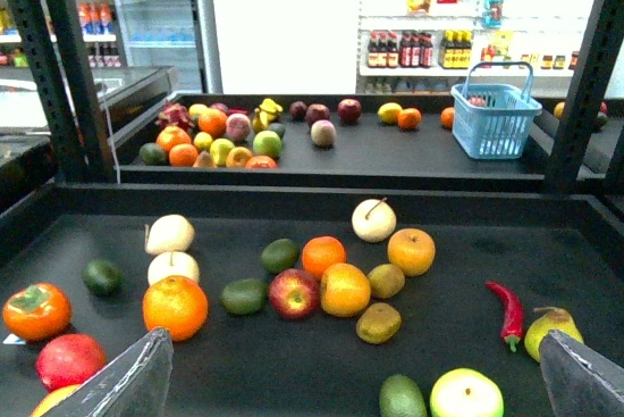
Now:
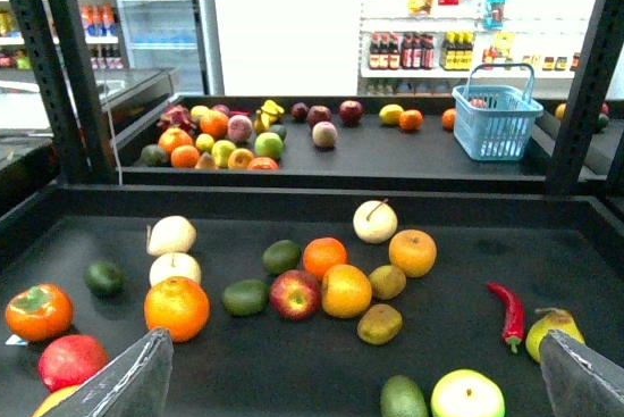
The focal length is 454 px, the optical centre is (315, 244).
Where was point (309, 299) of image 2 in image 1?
[307, 298]
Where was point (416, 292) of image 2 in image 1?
[415, 291]
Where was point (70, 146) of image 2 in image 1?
[68, 144]
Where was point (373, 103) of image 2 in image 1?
[372, 102]
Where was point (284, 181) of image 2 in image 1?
[282, 179]
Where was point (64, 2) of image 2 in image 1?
[61, 0]
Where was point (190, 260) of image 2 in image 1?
[188, 259]
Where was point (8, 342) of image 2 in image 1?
[6, 341]
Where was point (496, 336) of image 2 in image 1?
[495, 335]
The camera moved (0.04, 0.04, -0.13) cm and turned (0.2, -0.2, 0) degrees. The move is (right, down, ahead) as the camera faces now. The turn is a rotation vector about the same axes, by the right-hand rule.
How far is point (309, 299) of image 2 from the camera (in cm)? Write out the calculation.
In image 1: (307, 298)
Lens distortion: small
With the camera's turn undone = (307, 298) rotated by (-0.2, 0.2, 0) degrees = (309, 300)
Disparity in y = 300 - 299 = 1 px, too small to triangulate
Estimated depth ≈ 69.8 cm
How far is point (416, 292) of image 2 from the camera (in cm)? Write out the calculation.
In image 1: (415, 291)
Lens distortion: small
With the camera's turn undone = (415, 291) rotated by (-0.2, 0.2, 0) degrees = (417, 293)
Disparity in x = 417 - 416 = 1 px, too small to triangulate
Estimated depth ≈ 77.9 cm
